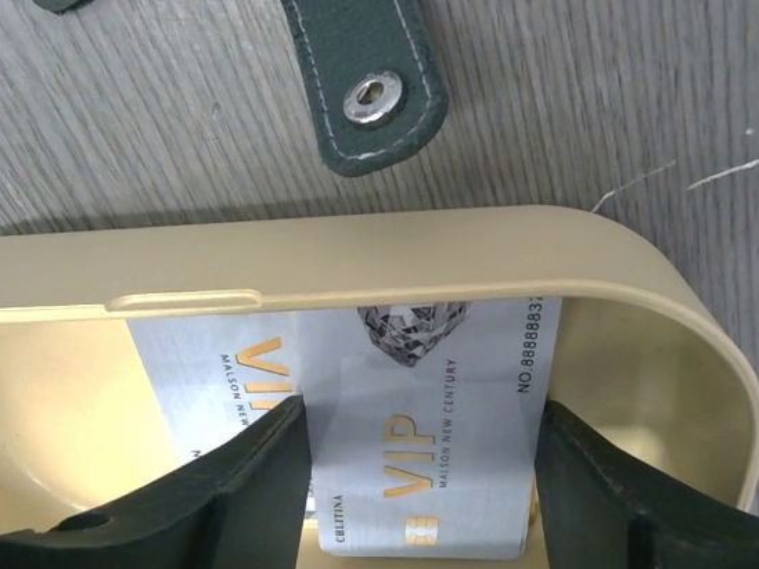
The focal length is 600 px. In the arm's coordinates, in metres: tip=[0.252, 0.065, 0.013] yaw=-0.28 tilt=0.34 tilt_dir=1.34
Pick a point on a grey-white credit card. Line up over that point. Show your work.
Grey-white credit card: at (417, 377)
Where the gripper would land: (421, 412)
Gap right in the picture ≈ 0.000 m
Gap up in the picture ≈ 0.019 m
Picture right, in the arm's axes = (cos(yaw), sin(yaw)) = (cos(-0.28), sin(-0.28)) = (0.961, -0.276)
Picture up, in the arm's axes = (-sin(yaw), cos(yaw)) = (0.276, 0.961)
Move = gap right × picture right + gap up × picture up = 0.000 × (0.961, -0.276) + 0.019 × (0.276, 0.961) = (0.005, 0.018) m
Goal = tip + move = (0.252, 0.065) + (0.005, 0.018) = (0.257, 0.083) m
Length of the move = √(0.005² + 0.018²) = 0.019 m
Lined up to begin with (within 0.02 m)? 0.019 < 0.02, so yes
